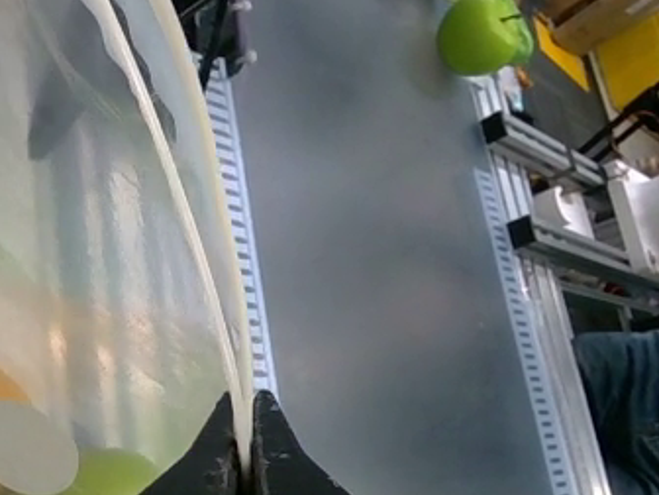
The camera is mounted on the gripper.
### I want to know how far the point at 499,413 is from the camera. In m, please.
0.667

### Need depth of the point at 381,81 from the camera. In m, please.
0.719

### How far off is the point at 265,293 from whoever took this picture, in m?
0.498

